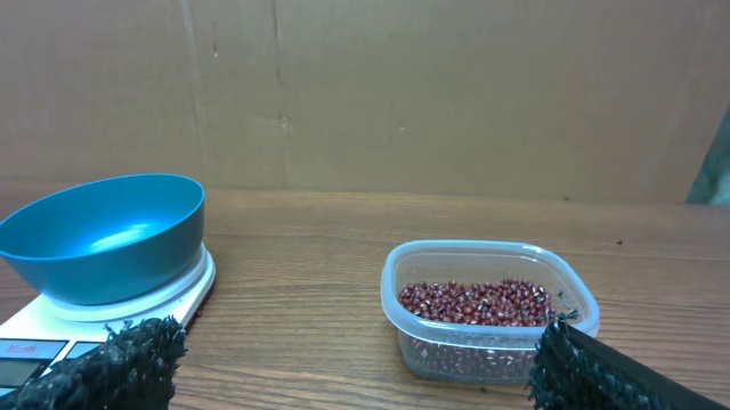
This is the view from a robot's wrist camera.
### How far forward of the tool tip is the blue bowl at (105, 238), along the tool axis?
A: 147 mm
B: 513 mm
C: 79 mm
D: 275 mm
D

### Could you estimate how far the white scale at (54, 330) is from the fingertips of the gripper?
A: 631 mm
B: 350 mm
B

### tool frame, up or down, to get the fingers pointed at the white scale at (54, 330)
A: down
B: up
A

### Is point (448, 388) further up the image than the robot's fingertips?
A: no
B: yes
A

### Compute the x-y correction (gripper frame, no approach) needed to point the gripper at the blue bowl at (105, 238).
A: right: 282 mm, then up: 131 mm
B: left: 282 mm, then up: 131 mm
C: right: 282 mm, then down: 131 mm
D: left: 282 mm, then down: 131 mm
D

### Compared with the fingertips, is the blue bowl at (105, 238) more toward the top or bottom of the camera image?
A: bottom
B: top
B

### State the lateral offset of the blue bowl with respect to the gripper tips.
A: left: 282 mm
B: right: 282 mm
A

